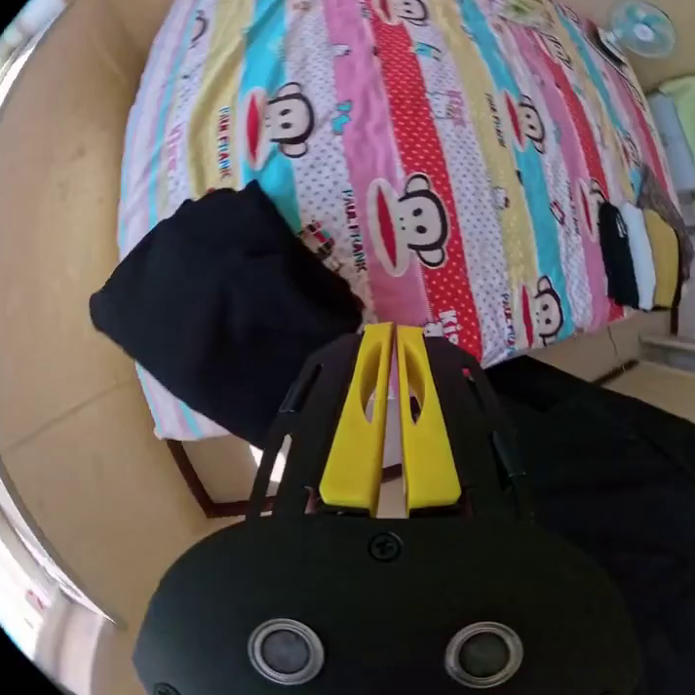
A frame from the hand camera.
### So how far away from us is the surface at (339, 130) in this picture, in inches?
15.4 in

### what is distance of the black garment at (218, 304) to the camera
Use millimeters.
245 mm

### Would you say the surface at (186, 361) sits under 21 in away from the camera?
yes

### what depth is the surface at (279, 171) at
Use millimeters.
397 mm

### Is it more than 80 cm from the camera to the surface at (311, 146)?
no

